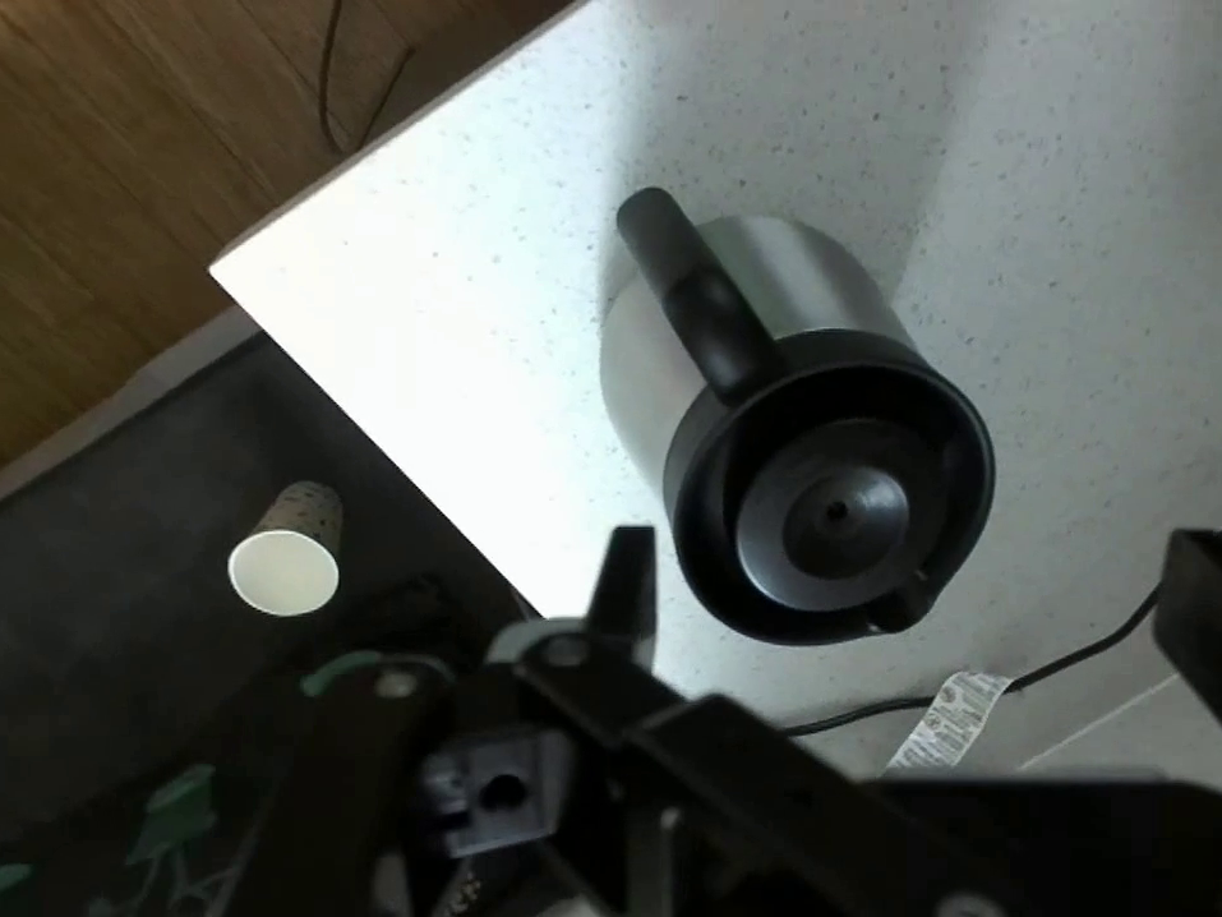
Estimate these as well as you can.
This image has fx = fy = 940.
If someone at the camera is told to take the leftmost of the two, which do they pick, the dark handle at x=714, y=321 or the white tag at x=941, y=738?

the dark handle

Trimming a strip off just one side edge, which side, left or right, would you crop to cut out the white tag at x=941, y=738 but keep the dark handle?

right

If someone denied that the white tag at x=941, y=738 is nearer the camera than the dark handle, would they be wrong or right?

right

